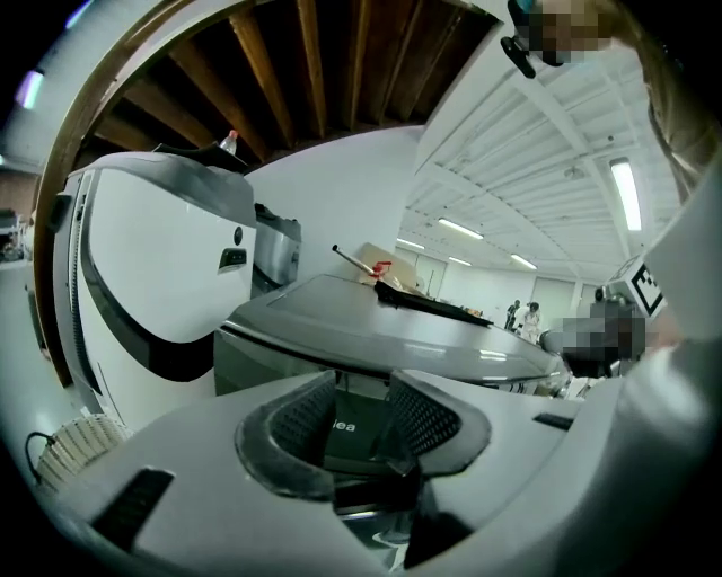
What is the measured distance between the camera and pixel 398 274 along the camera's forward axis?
4.827 feet

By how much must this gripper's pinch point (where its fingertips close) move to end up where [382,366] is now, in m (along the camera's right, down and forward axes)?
(0.008, 0.003, 0.007)

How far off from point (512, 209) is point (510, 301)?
322.6 cm

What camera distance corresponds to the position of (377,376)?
0.376 feet

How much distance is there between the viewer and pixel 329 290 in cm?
35.8

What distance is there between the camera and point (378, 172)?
1.37 m

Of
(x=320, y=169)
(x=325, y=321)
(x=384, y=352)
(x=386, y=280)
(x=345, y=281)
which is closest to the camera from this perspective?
(x=384, y=352)

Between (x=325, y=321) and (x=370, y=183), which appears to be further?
(x=370, y=183)

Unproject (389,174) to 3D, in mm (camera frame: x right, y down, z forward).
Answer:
(264, -1071, 1397)

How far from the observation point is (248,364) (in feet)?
0.36

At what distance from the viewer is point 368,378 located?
0.11m

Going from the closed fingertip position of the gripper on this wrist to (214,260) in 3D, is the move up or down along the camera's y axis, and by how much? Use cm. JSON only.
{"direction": "up", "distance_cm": 12.0}

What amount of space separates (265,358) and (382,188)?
5.430ft

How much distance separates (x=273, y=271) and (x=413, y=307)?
83.3 centimetres

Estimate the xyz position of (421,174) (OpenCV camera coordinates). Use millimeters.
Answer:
(900, -1730, 2195)

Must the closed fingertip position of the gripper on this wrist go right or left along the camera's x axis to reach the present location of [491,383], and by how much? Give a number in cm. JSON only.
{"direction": "right", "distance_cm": 11.6}

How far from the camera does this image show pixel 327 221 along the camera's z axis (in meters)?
1.40

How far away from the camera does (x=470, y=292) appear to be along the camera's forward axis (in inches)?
193.77

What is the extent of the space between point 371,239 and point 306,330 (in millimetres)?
1469

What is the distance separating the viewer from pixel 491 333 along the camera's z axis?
330mm

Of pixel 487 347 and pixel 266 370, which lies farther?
pixel 487 347

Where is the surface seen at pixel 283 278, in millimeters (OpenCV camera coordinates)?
(-478, -62, 997)

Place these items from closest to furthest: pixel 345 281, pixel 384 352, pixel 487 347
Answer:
pixel 384 352, pixel 487 347, pixel 345 281

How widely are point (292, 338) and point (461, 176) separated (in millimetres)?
2879

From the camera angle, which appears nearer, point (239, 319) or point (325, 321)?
point (239, 319)

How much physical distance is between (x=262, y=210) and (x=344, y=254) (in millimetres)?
546

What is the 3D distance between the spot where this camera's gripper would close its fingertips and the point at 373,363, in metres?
0.009
